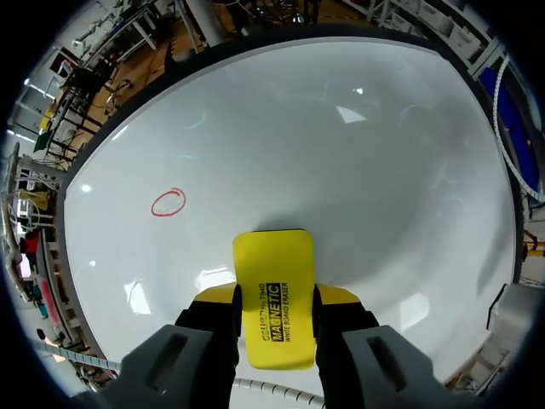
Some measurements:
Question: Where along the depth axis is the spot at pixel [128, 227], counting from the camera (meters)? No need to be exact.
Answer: 0.15 meters

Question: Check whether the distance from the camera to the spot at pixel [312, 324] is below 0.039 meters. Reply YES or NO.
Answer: NO

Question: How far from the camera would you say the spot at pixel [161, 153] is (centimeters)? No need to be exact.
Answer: 15 centimeters

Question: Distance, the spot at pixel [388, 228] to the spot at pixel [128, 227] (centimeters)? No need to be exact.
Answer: 25 centimeters

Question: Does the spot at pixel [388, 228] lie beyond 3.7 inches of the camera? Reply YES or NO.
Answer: YES

